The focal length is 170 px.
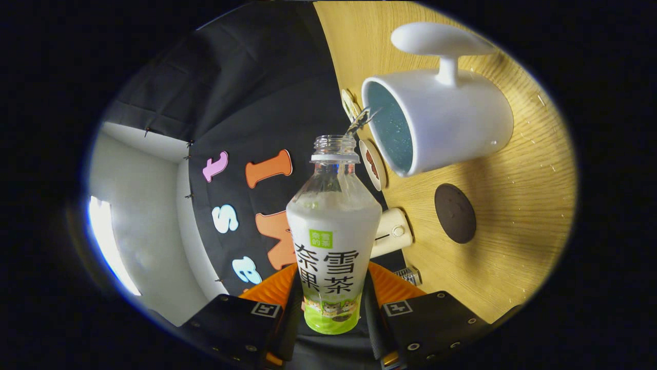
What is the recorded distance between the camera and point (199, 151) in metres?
1.072

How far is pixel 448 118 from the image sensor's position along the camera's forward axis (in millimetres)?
73

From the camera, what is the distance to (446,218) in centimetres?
25.4

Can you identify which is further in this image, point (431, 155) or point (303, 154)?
point (303, 154)

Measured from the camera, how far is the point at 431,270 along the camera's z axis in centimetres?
38.7

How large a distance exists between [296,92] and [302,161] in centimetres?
57.1

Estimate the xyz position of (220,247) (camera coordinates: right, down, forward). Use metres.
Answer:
(-0.773, 0.445, 0.912)

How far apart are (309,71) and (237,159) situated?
835mm

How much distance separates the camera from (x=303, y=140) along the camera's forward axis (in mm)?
840

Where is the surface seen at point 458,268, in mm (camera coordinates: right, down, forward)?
(265, 187, 245)

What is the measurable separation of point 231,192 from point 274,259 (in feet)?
1.731

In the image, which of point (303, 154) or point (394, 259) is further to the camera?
point (303, 154)

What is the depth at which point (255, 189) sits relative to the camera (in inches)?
33.80

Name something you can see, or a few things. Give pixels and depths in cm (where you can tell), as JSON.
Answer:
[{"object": "pale wooden table", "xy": [518, 205]}, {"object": "small round white coaster", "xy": [373, 164]}, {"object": "cup", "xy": [436, 121], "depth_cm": 7.4}, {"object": "dark round coaster", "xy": [455, 213], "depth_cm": 22.3}, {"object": "bottle", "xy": [333, 241], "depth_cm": 8.5}]

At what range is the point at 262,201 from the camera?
841 mm

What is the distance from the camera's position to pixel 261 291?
3.45 inches

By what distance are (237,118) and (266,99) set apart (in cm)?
27.4

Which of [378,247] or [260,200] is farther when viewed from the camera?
[260,200]
